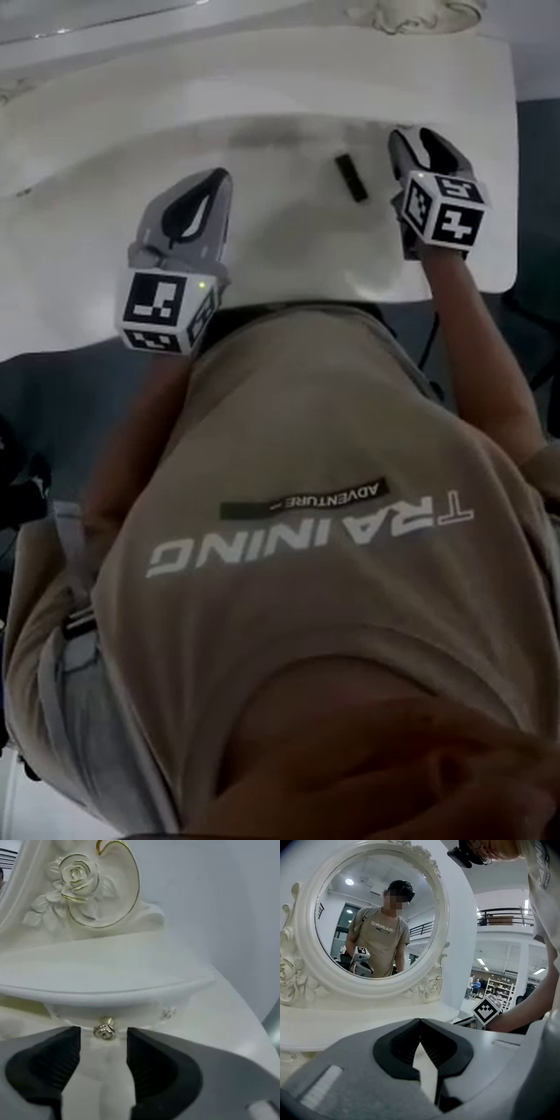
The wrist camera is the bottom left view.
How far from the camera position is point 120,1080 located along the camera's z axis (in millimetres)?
121

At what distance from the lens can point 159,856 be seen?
159 millimetres

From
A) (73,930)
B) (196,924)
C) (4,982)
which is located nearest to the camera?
(4,982)

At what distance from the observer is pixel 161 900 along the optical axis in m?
0.20

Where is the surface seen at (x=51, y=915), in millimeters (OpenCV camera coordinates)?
(-144, -109, 160)

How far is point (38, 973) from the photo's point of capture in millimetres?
111

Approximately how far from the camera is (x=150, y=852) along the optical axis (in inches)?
6.08

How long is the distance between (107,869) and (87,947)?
11.7 cm

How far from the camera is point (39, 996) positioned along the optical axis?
0.288ft

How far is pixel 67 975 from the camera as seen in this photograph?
107mm

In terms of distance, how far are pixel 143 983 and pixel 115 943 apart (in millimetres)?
95

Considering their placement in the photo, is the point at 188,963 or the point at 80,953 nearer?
the point at 188,963

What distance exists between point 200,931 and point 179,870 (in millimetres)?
119

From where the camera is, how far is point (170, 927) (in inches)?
9.12

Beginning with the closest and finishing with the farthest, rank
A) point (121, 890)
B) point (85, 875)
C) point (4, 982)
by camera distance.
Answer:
point (4, 982) → point (85, 875) → point (121, 890)

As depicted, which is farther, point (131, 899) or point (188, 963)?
point (131, 899)

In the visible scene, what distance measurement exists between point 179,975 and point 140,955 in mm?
51

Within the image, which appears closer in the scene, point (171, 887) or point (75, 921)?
point (75, 921)

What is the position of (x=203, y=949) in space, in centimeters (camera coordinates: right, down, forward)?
(13.6, -6.0, 26.4)

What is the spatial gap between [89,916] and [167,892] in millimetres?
141

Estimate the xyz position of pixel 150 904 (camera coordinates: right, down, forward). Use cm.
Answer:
(2.4, -12.8, 19.9)

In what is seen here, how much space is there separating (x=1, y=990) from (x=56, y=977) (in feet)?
0.27

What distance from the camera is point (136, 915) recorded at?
0.588ft
